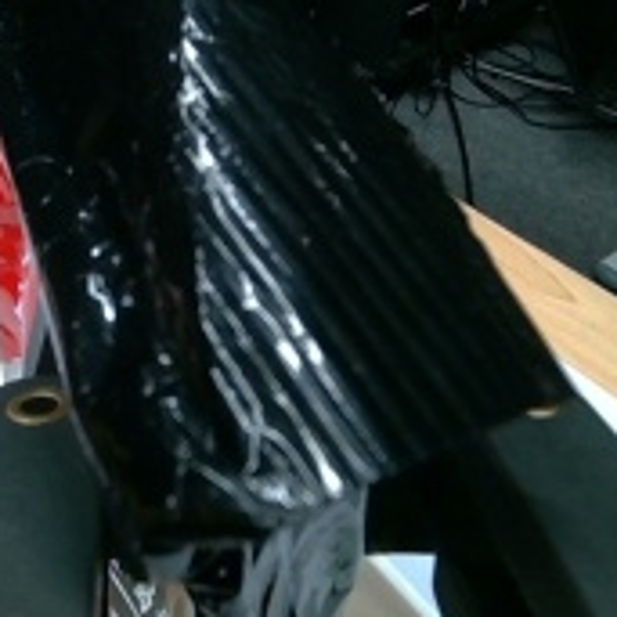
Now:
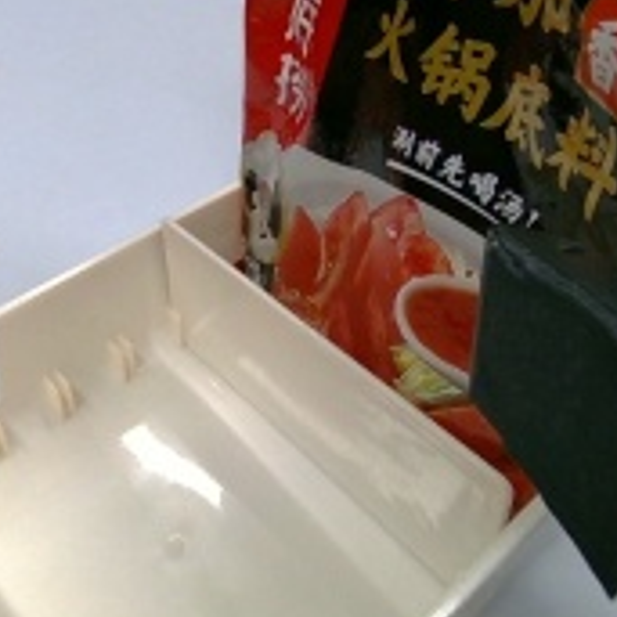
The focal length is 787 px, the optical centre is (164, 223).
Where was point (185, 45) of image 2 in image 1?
hidden
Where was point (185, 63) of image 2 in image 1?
hidden
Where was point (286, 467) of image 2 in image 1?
out of view
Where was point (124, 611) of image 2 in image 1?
out of view
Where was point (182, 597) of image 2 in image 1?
out of view
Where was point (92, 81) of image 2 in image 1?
out of view
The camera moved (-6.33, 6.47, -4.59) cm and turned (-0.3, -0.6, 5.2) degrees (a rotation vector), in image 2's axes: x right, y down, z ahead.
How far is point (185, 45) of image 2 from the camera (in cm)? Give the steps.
Match in image 1: hidden, so can't triangulate
Depth by eye ≈ 45.7 cm
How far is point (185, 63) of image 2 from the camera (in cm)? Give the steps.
Match in image 1: hidden, so can't triangulate
Depth by eye ≈ 44.2 cm
